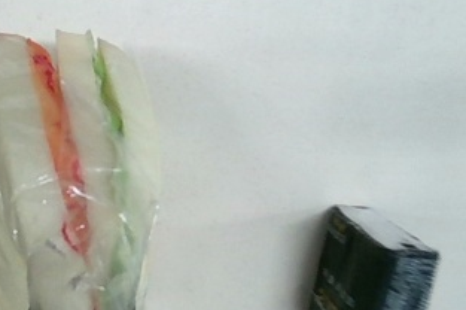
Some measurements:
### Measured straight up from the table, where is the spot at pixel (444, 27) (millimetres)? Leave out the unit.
0

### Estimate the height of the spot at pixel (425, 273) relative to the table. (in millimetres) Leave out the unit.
54

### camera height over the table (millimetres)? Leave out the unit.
253

